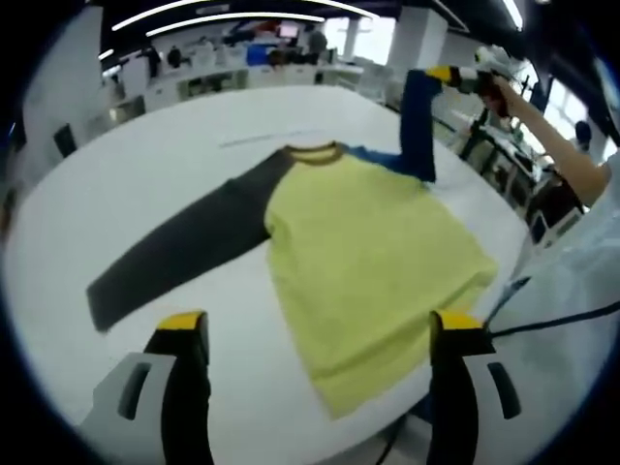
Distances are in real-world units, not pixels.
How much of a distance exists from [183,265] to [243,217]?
11.1cm

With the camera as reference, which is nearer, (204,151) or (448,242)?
(448,242)

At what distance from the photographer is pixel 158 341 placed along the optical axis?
0.061 meters

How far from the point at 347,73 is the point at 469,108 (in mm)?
2744

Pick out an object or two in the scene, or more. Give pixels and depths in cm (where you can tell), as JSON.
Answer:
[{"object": "blue sleeve", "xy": [418, 126], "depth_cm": 32.8}, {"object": "thin white strip", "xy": [254, 139], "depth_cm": 44.9}, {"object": "white table", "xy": [126, 184]}]

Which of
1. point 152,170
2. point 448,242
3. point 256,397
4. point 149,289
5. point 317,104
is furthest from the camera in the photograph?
point 317,104

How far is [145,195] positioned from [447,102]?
16.782ft

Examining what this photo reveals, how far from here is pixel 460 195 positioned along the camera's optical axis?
422 mm

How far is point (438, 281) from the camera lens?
0.251m

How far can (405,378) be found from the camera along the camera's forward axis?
168mm

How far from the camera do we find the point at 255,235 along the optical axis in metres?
0.267

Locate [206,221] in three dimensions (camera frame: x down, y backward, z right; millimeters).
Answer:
(-8, -272, -163)

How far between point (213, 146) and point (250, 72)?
1.949 metres

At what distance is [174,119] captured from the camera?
0.534 metres

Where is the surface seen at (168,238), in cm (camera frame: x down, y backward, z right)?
(1.7, -24.1, -21.7)

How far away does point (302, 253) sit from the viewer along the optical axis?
25.5 cm

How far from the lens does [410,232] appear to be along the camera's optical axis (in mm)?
308

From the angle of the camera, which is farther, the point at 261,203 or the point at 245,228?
the point at 261,203
